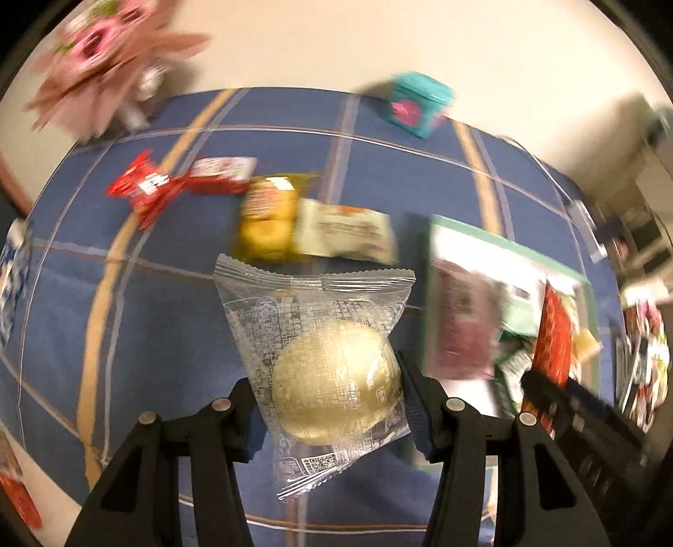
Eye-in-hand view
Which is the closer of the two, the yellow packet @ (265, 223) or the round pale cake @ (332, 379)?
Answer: round pale cake
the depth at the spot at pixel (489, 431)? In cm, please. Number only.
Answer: 6.4
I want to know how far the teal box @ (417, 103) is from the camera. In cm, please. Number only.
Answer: 28.8
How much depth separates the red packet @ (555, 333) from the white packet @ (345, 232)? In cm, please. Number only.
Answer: 10.2
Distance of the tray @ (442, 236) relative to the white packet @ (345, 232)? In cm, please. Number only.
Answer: 11.6
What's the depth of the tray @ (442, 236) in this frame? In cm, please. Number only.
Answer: 26.6
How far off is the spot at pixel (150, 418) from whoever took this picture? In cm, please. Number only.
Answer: 6.1
